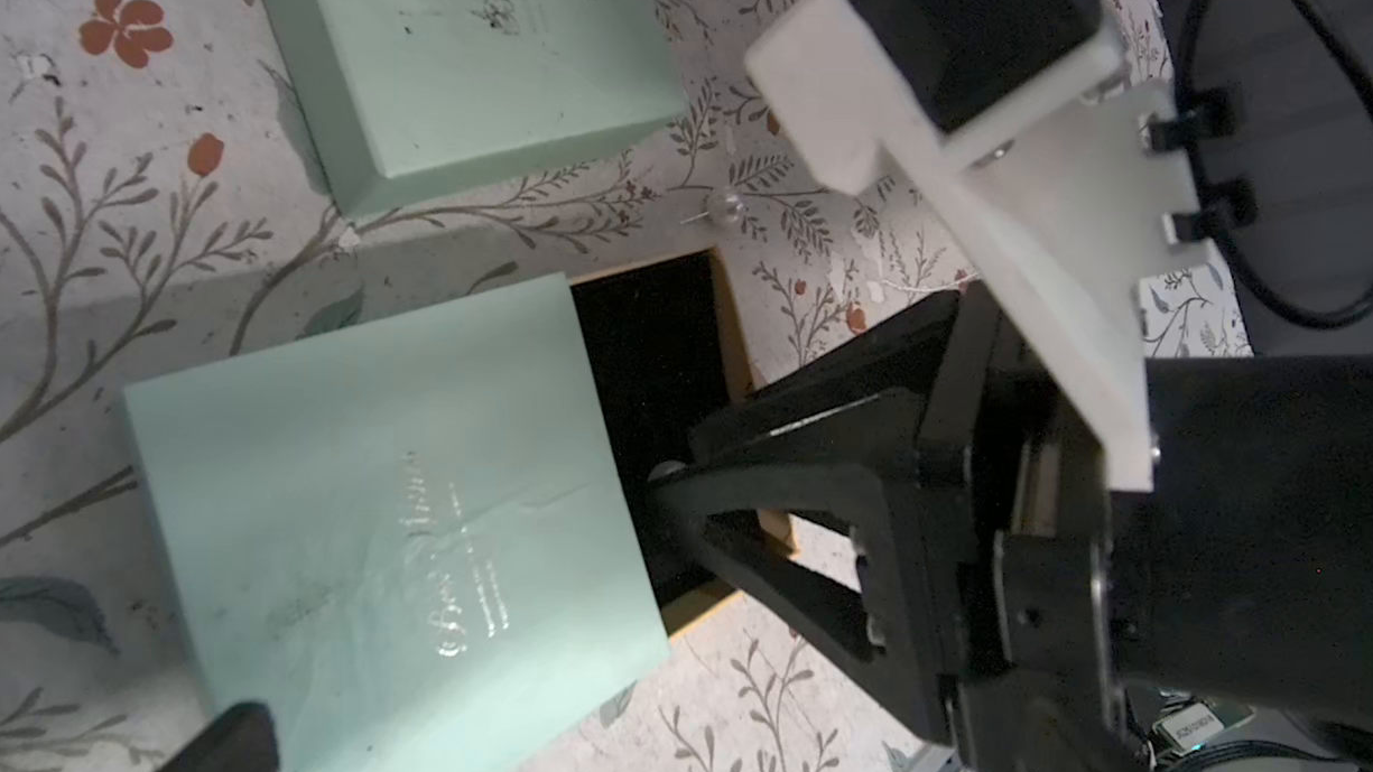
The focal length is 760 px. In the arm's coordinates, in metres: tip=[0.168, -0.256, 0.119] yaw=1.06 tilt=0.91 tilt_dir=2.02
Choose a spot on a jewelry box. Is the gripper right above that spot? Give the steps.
Jewelry box: at (385, 569)
Spot straight below the gripper: (445, 659)
Error right in the picture ≈ -0.012 m
Error up in the picture ≈ 0.016 m
Picture right, in the arm's axes = (cos(yaw), sin(yaw)) = (cos(1.06), sin(1.06)) = (0.489, 0.872)
Picture up, in the arm's axes = (-sin(yaw), cos(yaw)) = (-0.872, 0.489)
Move = error right × picture right + error up × picture up = -0.012 × (0.489, 0.872) + 0.016 × (-0.872, 0.489) = (-0.020, -0.003) m
Goal = tip + move = (0.168, -0.256) + (-0.020, -0.003) = (0.148, -0.259) m
Length of the move = √((-0.020)² + (-0.003)²) = 0.02022 m
Lined up (within 0.02 m)? 0.02022 ≥ 0.02, so no
